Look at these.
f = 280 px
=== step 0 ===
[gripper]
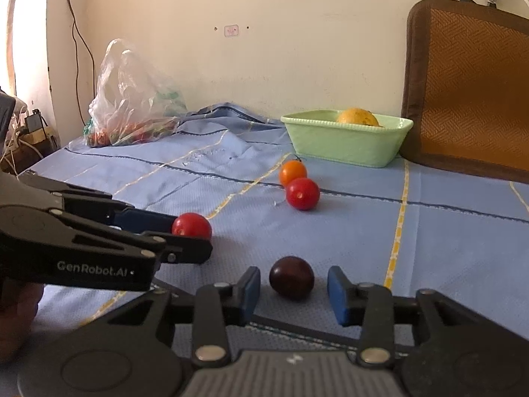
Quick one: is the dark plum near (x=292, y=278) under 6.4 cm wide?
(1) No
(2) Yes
2
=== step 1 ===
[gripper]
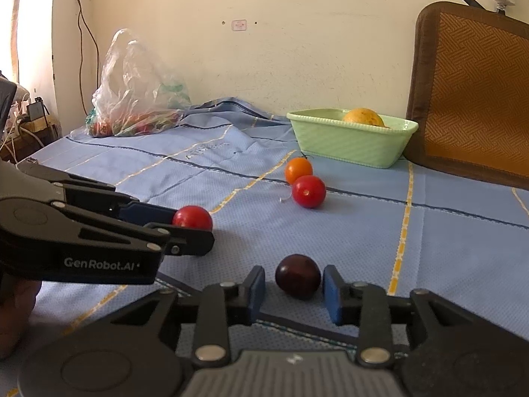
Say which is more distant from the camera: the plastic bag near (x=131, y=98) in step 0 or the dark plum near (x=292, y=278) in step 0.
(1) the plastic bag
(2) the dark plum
1
